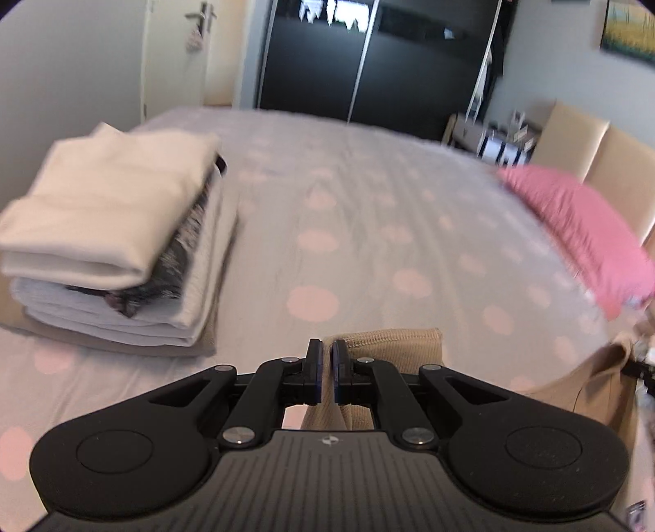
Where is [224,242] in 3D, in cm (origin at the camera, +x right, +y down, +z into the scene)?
(-13.7, -3.7, 38.9)

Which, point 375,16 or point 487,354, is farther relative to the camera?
point 375,16

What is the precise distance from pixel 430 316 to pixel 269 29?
230.6 cm

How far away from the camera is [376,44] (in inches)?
69.53

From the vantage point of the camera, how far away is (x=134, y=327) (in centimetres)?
24.9

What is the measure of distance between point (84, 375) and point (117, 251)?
18.7 centimetres

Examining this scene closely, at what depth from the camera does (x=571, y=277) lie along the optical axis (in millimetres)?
669

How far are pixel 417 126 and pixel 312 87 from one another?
2.902 ft

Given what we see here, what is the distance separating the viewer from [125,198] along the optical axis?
0.234m

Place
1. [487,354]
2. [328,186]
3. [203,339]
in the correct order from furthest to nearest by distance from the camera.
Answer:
[328,186] > [487,354] > [203,339]

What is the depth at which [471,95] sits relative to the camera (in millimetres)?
1948

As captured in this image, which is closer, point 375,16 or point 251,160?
point 251,160

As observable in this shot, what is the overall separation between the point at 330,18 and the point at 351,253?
6.987ft

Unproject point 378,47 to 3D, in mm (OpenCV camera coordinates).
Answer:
(379, -1649, 1779)

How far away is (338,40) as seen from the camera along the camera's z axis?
5.789 ft

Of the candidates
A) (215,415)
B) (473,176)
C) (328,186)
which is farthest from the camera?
(473,176)

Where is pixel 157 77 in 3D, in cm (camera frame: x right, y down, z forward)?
(-133.1, -151.8, 175.5)

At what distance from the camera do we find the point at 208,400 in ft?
0.238

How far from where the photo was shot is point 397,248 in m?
0.569

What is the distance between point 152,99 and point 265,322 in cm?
253.4

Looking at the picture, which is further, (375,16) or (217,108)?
(375,16)

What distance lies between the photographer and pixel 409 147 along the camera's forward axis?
3.833 ft

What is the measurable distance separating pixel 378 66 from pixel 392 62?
0.116 metres
